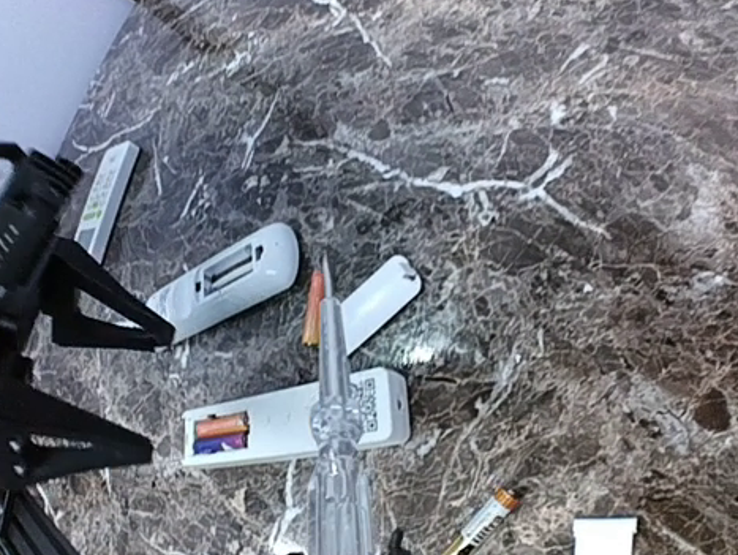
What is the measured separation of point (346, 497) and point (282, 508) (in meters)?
0.202

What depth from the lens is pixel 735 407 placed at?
17.8 cm

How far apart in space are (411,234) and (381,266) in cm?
2.4

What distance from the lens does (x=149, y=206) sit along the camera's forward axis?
46.5cm

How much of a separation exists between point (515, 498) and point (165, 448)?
9.64 inches

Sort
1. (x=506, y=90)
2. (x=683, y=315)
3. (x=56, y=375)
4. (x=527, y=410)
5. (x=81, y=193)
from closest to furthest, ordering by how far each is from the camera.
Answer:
(x=683, y=315) < (x=527, y=410) < (x=506, y=90) < (x=56, y=375) < (x=81, y=193)

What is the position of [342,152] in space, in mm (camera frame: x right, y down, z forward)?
(-17, -82, 348)

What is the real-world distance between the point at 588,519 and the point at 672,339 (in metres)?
0.082

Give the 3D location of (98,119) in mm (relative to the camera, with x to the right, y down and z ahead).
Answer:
(-354, -213, 634)

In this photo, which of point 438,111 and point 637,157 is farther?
point 438,111

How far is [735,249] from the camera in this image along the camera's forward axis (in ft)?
0.649

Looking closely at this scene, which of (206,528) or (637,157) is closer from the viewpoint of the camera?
(637,157)

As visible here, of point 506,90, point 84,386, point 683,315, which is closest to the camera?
point 683,315

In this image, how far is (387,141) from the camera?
329mm

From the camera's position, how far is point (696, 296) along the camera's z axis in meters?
0.202

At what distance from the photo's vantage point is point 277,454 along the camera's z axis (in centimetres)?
26.5

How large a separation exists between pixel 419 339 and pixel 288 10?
351 mm

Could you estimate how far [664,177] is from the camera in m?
0.227

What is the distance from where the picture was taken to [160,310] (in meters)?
0.362

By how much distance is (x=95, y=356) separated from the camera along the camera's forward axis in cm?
43.7

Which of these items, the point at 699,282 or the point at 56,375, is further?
the point at 56,375

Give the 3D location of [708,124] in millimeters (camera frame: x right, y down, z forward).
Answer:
(165, -75, 221)

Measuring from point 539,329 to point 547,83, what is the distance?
0.461 ft
